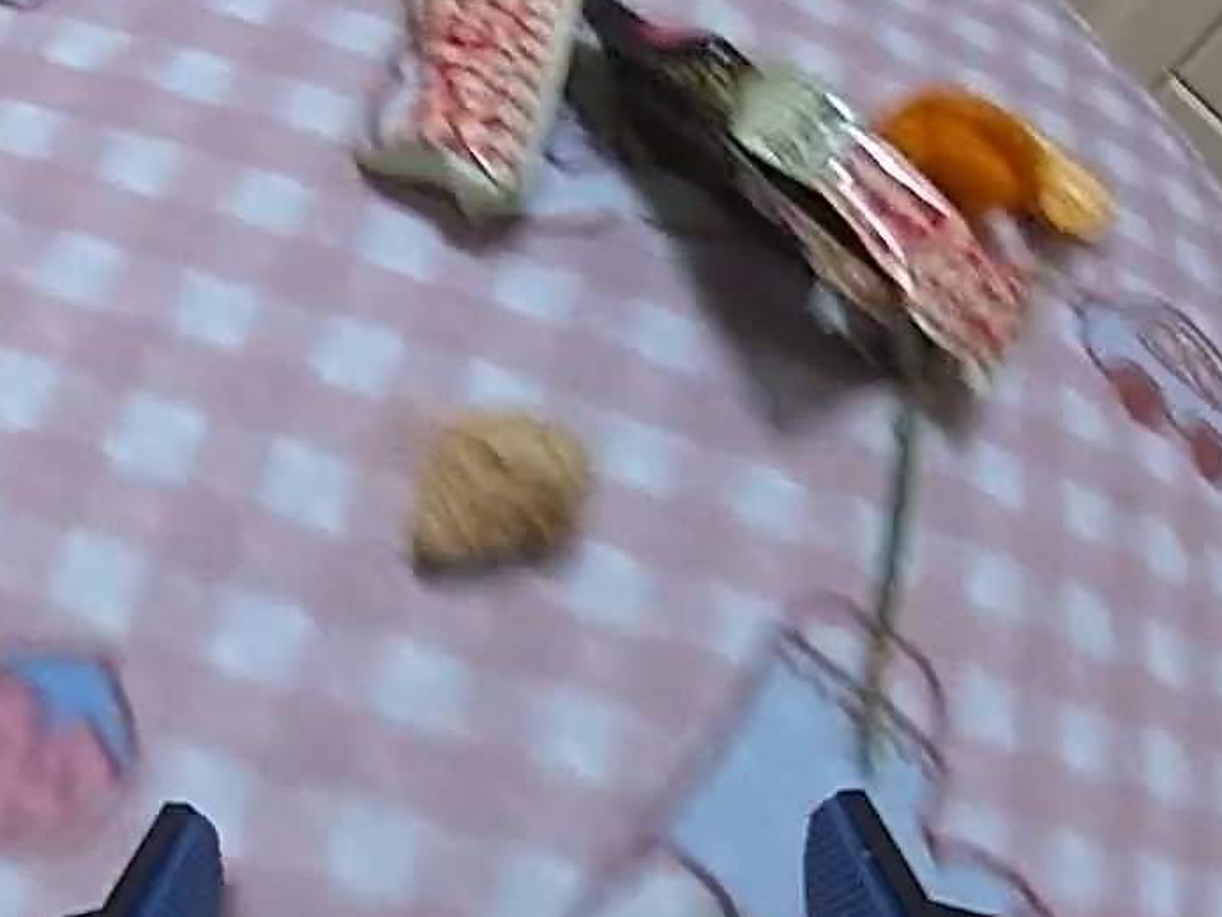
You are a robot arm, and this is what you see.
With respect to the walnut shell near 500,492, what is the relative position of the thin stick near 889,580 along the camera's left/right, up/down and forward/back axes? Report lengths in cm. A rough figure will do. Positive means right and up and forward. (7, -1, 3)
Is the width of the walnut shell near 500,492 smaller than 5.7 centimeters? Return a boolean. true
Which is it in the photo: is the thin stick near 889,580 to the left or to the right of the red-and-white wrapper near 482,76? right
In screen terms, is the red-and-white wrapper near 482,76 up or down from the walnut shell near 500,492? up
